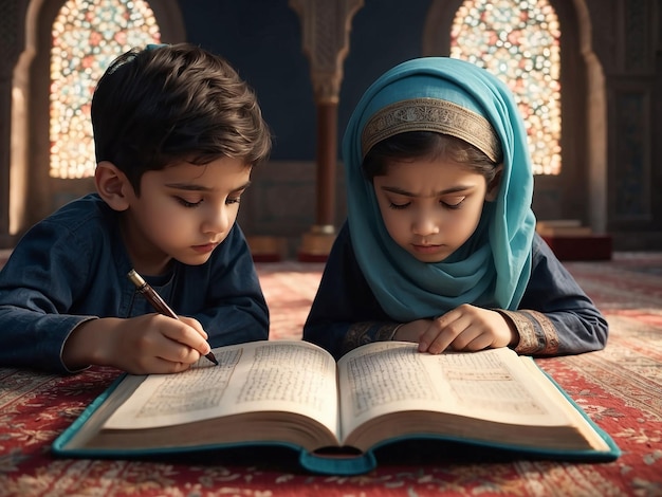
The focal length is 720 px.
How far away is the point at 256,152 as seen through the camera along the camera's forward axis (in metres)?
1.46

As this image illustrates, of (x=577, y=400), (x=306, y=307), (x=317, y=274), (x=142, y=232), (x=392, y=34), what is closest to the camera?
(x=577, y=400)

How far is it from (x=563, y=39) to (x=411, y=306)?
768 cm

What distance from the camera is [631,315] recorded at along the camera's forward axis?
286 centimetres

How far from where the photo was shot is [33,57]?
8008 millimetres

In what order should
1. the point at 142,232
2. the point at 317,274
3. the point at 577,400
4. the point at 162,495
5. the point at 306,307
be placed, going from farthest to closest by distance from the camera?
1. the point at 317,274
2. the point at 306,307
3. the point at 142,232
4. the point at 577,400
5. the point at 162,495

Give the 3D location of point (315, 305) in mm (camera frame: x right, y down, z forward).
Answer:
(-37, 138, 1748)

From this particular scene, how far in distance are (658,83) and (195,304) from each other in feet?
26.2

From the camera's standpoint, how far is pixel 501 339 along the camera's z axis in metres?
1.41

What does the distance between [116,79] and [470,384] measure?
938 millimetres

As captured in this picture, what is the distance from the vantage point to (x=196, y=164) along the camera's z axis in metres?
1.37

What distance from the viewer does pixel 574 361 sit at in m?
1.70

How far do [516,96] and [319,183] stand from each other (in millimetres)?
2801

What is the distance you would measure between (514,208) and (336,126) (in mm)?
6319

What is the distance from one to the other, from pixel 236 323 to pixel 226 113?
0.48 m

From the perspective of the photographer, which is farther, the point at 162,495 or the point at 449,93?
the point at 449,93

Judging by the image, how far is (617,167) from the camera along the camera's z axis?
319 inches

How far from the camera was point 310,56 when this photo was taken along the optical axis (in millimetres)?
7234

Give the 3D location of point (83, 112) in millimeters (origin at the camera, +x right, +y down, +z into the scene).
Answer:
(-2843, -1558, 8227)

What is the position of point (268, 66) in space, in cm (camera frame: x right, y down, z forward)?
(-69, -201, 791)

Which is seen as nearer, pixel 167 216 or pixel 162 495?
pixel 162 495

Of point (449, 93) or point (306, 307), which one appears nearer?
point (449, 93)

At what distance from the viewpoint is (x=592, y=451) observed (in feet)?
3.00
